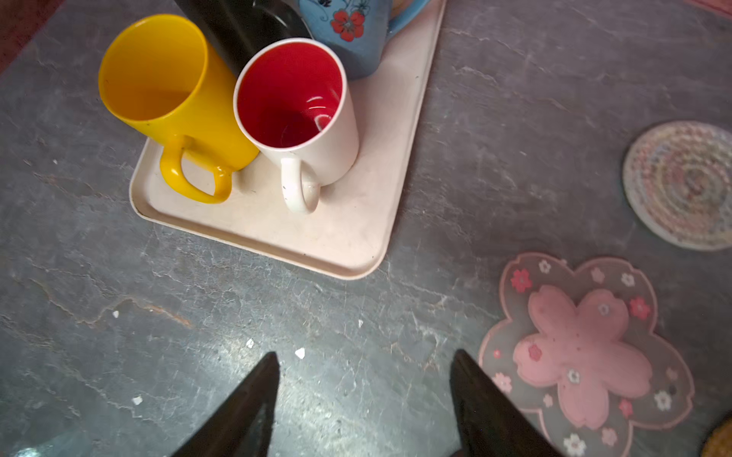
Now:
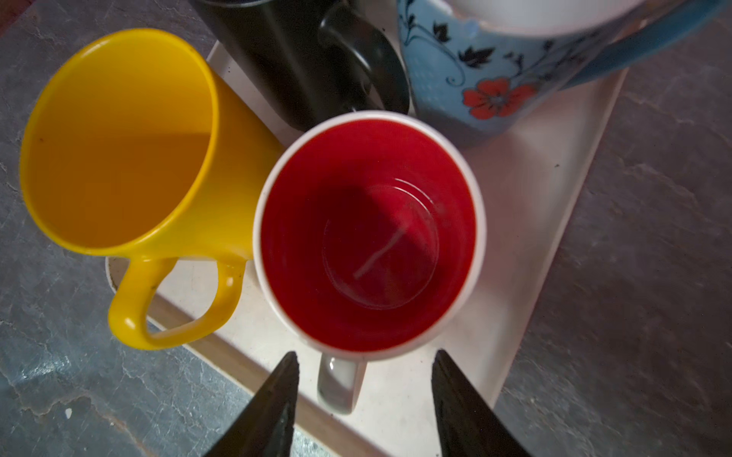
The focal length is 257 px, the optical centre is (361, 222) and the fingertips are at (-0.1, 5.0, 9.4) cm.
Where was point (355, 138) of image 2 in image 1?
[282, 61]
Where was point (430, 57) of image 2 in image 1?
[308, 7]
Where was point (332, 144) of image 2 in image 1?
[269, 65]
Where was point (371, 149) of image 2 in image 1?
[291, 67]
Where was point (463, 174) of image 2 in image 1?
[337, 65]
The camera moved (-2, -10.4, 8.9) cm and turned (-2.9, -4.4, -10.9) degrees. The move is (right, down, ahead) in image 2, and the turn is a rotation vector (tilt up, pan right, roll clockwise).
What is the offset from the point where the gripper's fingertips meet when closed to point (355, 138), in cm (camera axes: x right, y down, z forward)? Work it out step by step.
Same point in image 1: (282, 61)
Lens distortion: small, but non-square pixels can throw off triangulation
Depth by eye ≈ 11.0 cm
Right of the camera ≈ -0.3 cm
Down from the camera ≈ -3.4 cm
Offset = (right, down, depth) - fingertips = (-0.3, -3.4, 11.0) - (-0.1, 5.0, 9.4) = (-0.2, -8.4, 1.6) cm
Between the fingers? no
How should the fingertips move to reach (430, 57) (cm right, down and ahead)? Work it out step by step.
Same point in image 1: (308, 7)
Lens distortion: small, but non-square pixels can throw off triangulation
Depth by eye ≈ 9.4 cm
Right of the camera ≈ 2.5 cm
Down from the camera ≈ -5.6 cm
Offset = (right, down, depth) - fingertips = (2.5, -5.6, 9.4) - (-0.1, 5.0, 9.4) = (2.6, -10.6, 0.0) cm
Between the fingers? no
